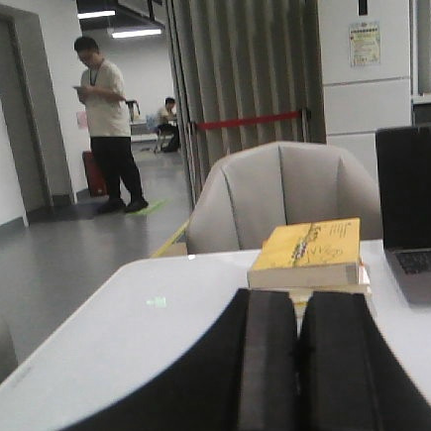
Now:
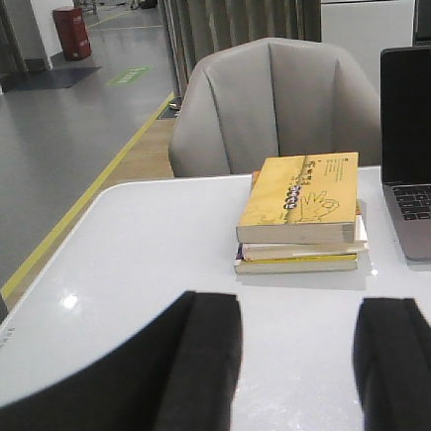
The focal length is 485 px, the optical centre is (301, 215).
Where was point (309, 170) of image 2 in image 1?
[315, 232]
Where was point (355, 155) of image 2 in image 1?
[357, 220]
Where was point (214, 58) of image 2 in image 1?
[230, 158]
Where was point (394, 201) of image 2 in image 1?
[396, 262]
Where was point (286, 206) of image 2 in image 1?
[294, 256]
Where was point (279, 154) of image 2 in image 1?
hidden
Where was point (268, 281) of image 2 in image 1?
hidden
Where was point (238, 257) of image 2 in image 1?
hidden
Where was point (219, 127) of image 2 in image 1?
[232, 218]
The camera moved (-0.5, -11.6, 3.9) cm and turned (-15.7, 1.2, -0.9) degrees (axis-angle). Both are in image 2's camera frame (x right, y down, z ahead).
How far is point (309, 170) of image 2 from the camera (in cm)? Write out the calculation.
Match in image 1: (315, 232)
Lens distortion: small
Corrected for the turn = (315, 232) rotated by (15.7, -1.2, 0.9) degrees = (306, 97)
Shift in y = 97 - 170 = -73 px
Pixels from centre = 97 - 215 = -118 px
Depth = (focal length · move down - pixels from centre · move ahead) / shift = (485 · (-11.6) - (-118) · 3.9) / (-73) = (-5626 - (-460.2)) / (-73) = -5165.8 / (-73) = 70.8 cm
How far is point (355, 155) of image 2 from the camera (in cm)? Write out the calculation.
Match in image 1: (357, 220)
Lens distortion: small
Corrected for the turn = (357, 220) rotated by (15.7, -1.2, 0.9) degrees = (349, 85)
Shift in y = 85 - 155 = -70 px
Pixels from centre = 85 - 215 = -130 px
Depth = (focal length · move down - pixels from centre · move ahead) / shift = (485 · (-11.6) - (-130) · 3.9) / (-70) = (-5626 - (-507)) / (-70) = -5119 / (-70) = 73.1 cm
